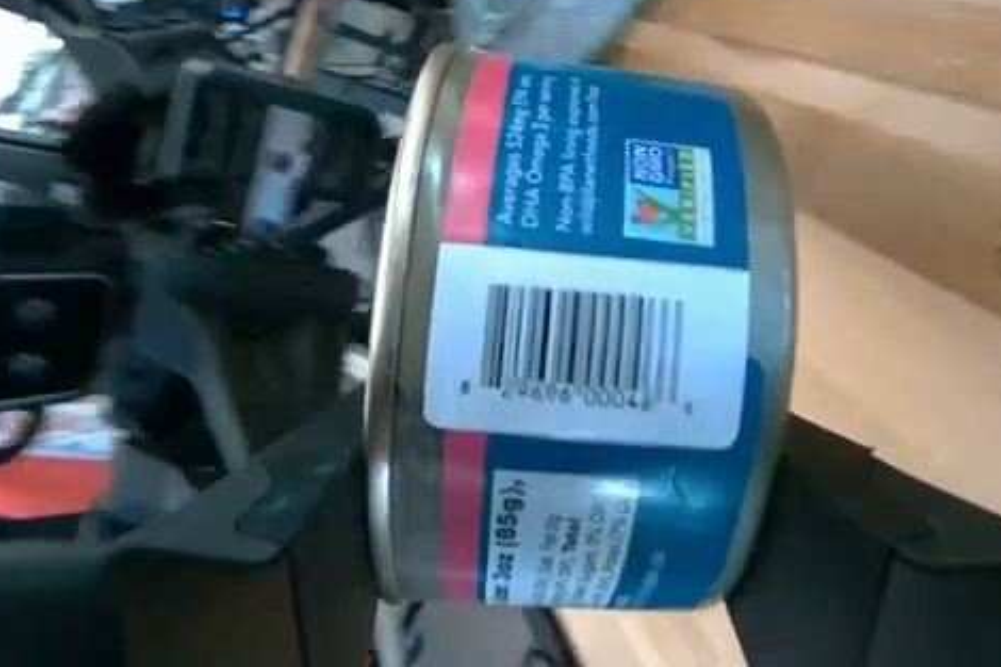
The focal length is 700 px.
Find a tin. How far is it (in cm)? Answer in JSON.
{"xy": [584, 333], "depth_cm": 7.4}
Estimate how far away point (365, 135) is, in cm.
21.1
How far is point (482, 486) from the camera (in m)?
0.076
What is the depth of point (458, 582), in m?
0.084
